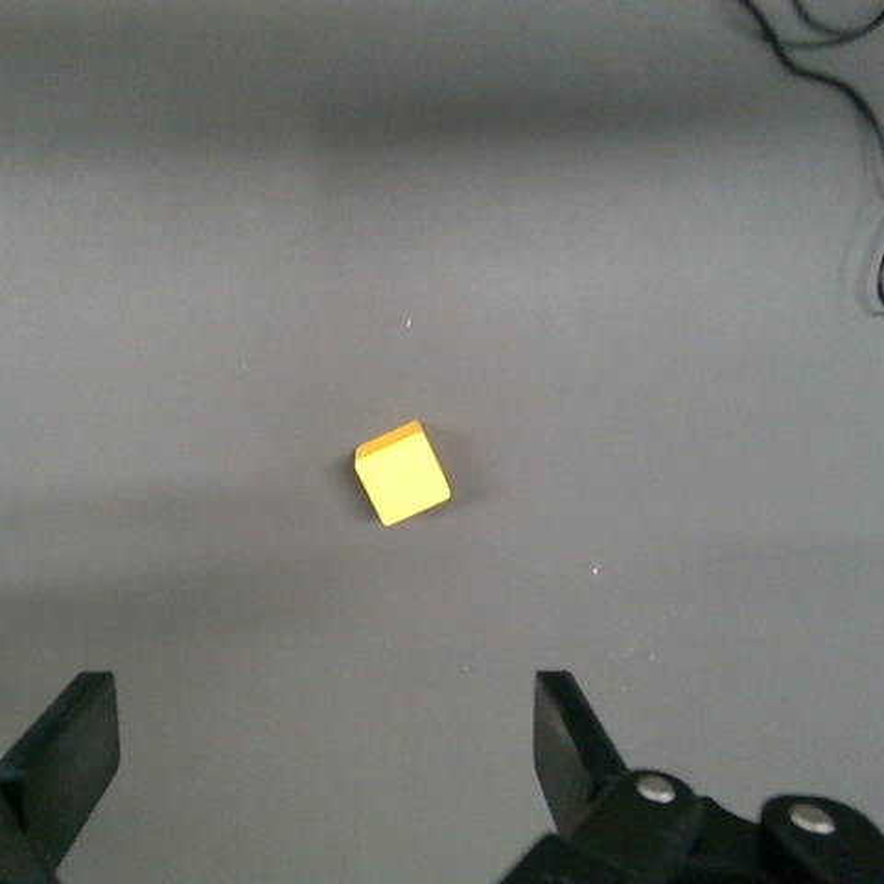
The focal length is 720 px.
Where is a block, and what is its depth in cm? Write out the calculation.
Pixel: (400, 476)
Endpoints: (363, 491), (437, 457)
Span in pixels = sqrt((437 - 363)^2 + (491 - 457)^2) = 81 px
True span: about 5.4 cm
Depth = focal length * true span / span in pixels = 720 * 5.4 / 81 = 48.0 cm
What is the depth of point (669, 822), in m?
0.096
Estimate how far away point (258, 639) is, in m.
0.555
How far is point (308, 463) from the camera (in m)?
0.526
